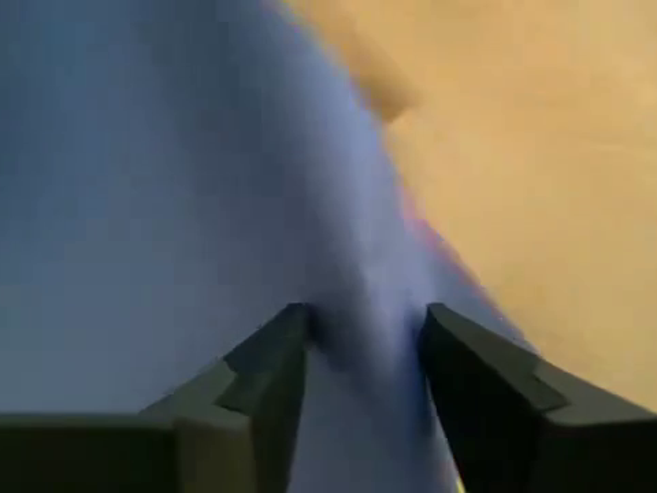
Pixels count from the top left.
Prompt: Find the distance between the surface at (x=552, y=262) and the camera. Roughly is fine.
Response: 0.11 meters.

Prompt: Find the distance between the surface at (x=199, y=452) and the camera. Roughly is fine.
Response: 0.04 meters.

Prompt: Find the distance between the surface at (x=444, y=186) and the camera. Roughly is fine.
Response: 0.12 meters.

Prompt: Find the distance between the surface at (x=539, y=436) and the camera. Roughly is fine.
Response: 0.06 meters.

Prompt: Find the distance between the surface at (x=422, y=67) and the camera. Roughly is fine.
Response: 0.13 meters.

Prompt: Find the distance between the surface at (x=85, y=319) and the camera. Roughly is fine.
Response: 0.14 meters.

